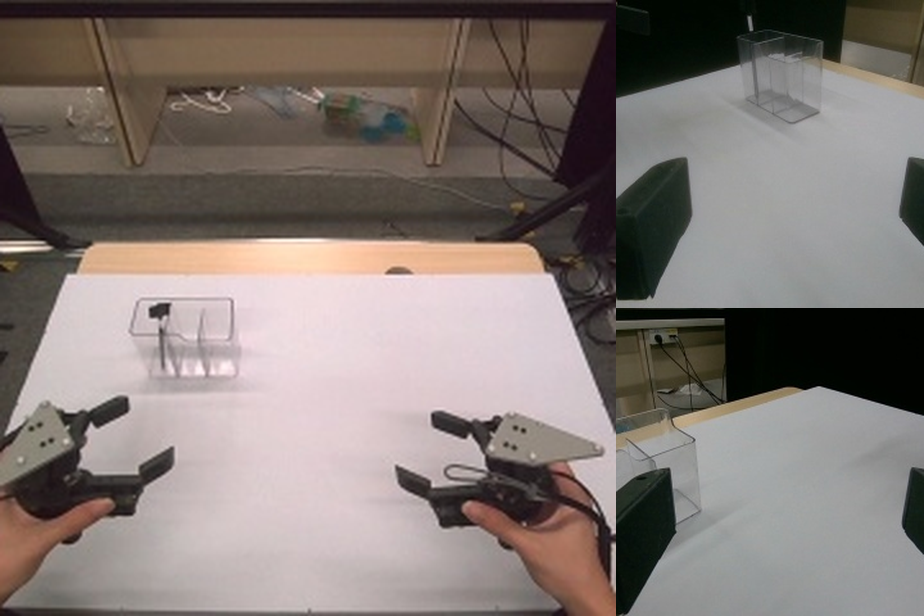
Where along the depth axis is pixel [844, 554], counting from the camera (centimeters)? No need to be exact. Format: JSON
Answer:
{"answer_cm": 26}
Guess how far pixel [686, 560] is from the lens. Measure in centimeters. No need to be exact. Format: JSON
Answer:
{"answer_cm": 25}
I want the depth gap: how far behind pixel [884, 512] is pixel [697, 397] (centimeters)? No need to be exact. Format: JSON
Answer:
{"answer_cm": 144}
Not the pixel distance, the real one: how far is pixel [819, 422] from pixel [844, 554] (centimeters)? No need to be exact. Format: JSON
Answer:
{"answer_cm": 31}
